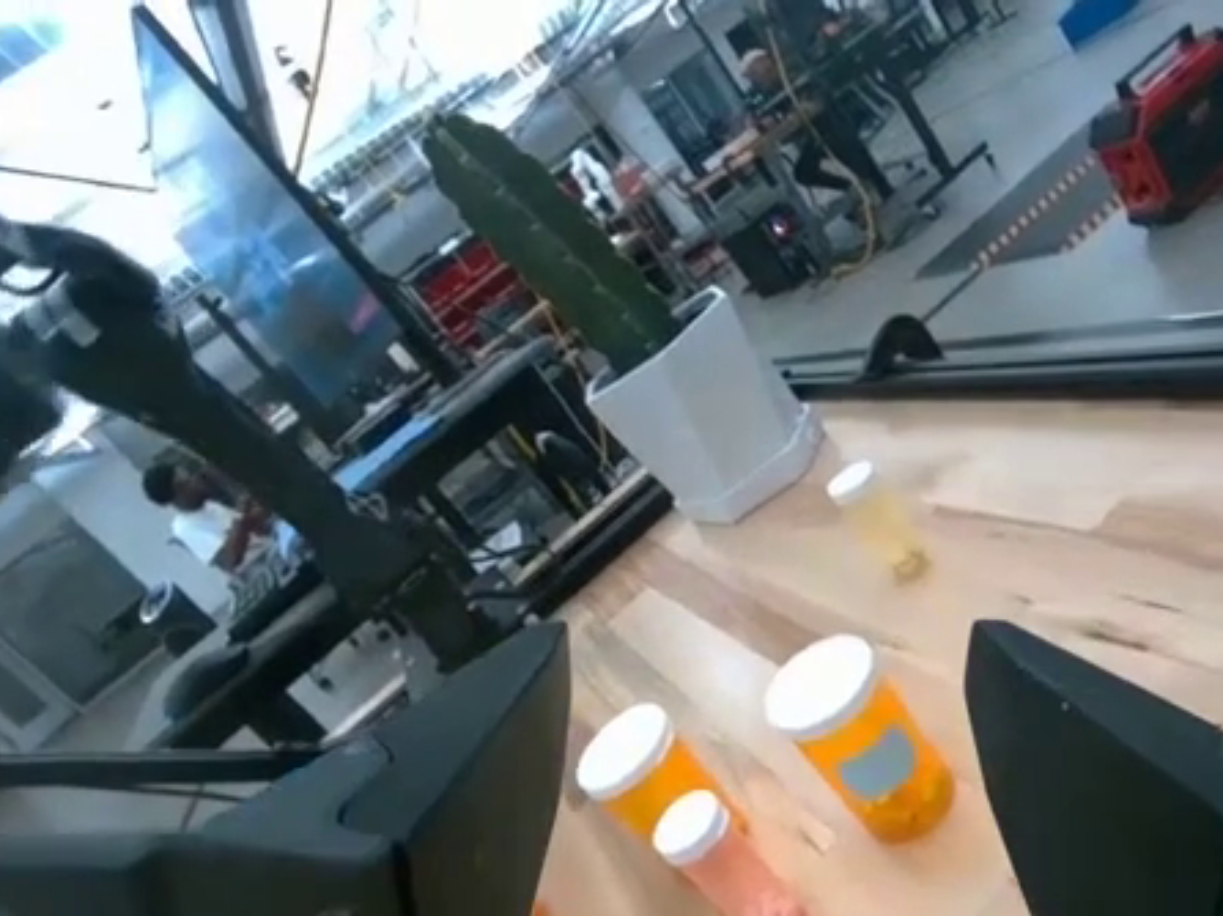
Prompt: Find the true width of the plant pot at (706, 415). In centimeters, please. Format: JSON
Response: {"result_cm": 12.3}

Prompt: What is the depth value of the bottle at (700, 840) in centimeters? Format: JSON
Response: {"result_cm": 29.7}

